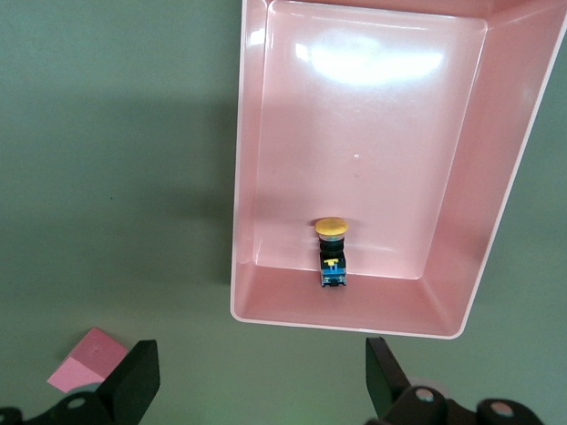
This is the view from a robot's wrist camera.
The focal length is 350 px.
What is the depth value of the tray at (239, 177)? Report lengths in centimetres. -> Its depth is about 31.4 cm.
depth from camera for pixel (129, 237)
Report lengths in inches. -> I'd say 17.4 in.
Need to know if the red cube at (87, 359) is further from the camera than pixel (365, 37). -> Yes
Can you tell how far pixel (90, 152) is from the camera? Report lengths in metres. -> 0.404 m.
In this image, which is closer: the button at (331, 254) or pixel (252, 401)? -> The closer one is the button at (331, 254).
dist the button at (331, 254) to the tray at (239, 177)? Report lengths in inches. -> About 6.0 in.
